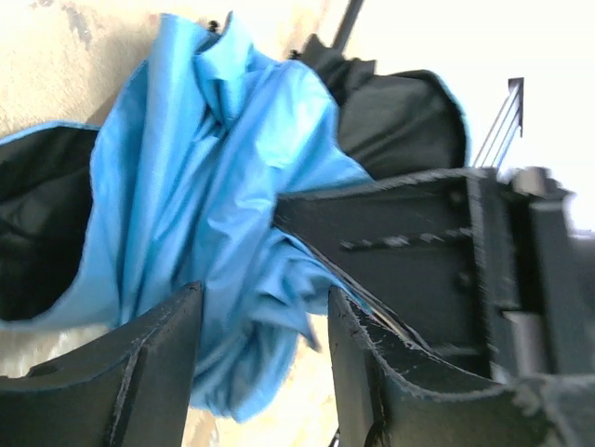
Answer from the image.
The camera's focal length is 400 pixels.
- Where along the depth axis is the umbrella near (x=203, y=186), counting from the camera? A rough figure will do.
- 14 centimetres from the camera.
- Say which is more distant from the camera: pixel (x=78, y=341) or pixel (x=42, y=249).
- Pixel (x=78, y=341).
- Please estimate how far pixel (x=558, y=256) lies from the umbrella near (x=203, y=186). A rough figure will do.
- The distance is about 11 centimetres.
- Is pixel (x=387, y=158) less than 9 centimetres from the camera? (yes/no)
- No.
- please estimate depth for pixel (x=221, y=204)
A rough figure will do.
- Maybe 13 centimetres.
